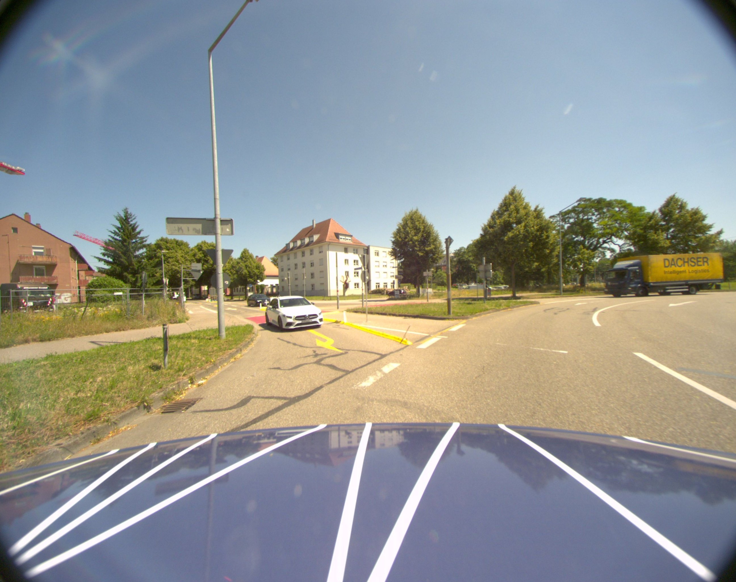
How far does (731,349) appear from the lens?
5.18 meters

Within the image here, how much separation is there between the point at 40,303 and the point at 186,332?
25668mm

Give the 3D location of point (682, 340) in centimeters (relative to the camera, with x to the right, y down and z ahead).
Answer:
(721, 108, 596)

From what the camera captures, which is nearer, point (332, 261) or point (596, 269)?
point (596, 269)

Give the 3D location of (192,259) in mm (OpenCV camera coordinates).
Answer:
(-45695, -8932, 66741)

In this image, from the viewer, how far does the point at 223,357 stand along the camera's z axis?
21.2ft

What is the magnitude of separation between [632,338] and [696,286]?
27.9 metres

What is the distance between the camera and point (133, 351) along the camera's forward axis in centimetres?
755

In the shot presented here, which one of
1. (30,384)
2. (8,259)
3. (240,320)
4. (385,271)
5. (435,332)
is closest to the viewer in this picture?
(30,384)

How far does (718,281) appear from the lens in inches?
887

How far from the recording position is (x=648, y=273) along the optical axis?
72.6 feet

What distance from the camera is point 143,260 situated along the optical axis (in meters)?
50.8

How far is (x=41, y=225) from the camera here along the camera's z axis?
35781 mm

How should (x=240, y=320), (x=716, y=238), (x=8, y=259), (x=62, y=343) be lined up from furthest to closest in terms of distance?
(x=8, y=259) > (x=716, y=238) > (x=240, y=320) > (x=62, y=343)

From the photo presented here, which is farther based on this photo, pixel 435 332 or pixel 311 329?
pixel 311 329

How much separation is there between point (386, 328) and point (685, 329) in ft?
28.2

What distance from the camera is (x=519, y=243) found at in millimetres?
25143

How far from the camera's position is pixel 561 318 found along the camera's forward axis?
1062 centimetres

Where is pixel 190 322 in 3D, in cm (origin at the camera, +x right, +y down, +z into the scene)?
(-1034, 164, 1497)

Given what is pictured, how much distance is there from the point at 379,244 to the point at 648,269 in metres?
48.0

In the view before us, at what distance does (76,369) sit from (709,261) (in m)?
39.6

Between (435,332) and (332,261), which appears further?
(332,261)

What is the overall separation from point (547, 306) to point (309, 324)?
49.2ft
